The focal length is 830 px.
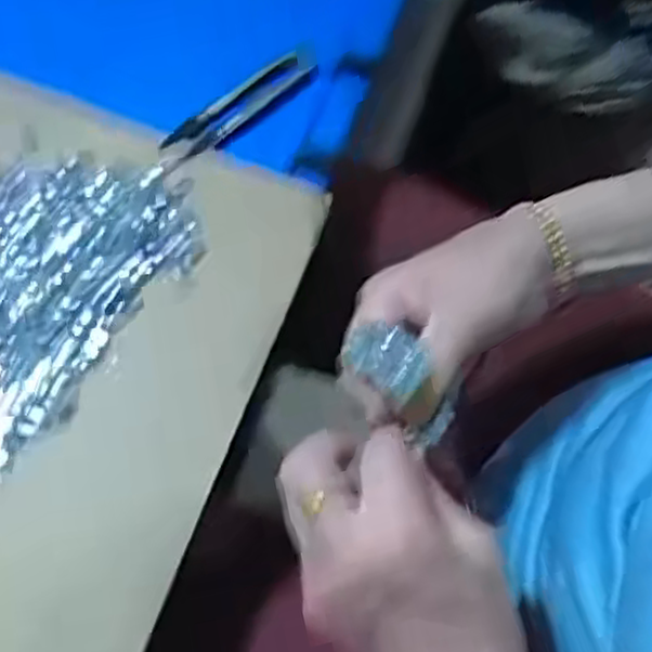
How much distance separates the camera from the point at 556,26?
1.046 metres

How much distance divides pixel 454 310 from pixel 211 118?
181mm

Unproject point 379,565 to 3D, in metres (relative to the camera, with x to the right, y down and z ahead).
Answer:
(0.019, 0.086, 0.294)

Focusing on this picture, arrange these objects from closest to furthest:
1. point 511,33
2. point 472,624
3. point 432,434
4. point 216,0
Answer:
point 472,624 → point 432,434 → point 216,0 → point 511,33

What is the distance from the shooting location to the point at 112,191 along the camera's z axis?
427 mm

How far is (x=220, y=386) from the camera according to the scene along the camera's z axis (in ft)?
1.458

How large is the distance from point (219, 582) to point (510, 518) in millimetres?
172

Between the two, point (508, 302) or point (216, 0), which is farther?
point (216, 0)

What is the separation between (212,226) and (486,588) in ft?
0.768

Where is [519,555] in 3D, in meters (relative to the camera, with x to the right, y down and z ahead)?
(0.093, 0.111, 0.407)

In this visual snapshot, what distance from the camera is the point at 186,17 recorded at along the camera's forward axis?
2.429 ft

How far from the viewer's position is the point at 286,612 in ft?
1.610

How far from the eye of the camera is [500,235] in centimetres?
38.6

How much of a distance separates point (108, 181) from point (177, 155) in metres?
0.042

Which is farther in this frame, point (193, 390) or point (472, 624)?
point (193, 390)

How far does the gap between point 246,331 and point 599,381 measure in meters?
0.193

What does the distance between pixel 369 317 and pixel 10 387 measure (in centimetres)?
17.3

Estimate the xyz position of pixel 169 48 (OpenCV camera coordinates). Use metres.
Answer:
(-0.146, -0.257, 0.775)

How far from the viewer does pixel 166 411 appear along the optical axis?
16.85 inches

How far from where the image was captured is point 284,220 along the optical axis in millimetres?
466

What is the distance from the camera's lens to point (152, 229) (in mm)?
426

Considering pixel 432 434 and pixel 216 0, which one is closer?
pixel 432 434

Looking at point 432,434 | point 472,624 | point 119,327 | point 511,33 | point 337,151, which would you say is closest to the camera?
point 472,624
